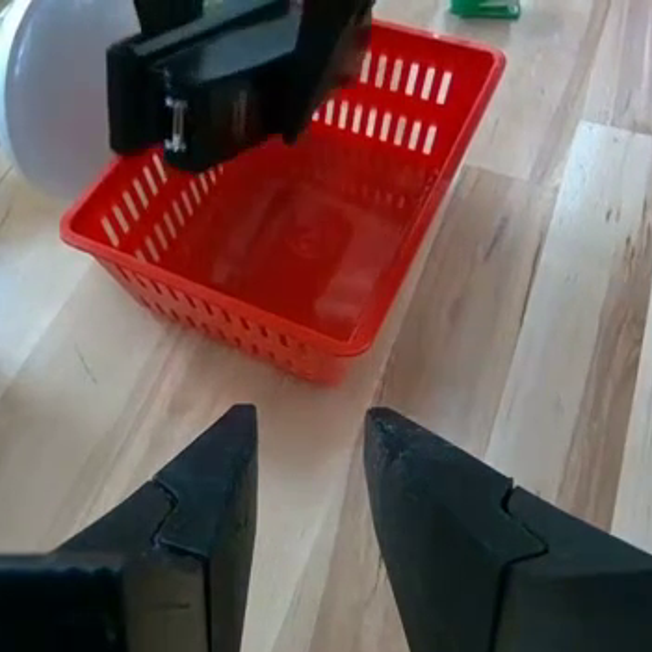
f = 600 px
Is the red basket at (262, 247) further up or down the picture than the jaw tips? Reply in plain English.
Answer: In the picture, the red basket at (262, 247) appears further up.
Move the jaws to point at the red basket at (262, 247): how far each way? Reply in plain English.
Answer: The horizontal and vertical correction to target the red basket is 0.8 centimetres to the left and 0.2 centimetres up.
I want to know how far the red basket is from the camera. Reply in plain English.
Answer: The red basket has a depth from the camera of 27.0 centimetres.
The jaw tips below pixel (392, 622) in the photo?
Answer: No.
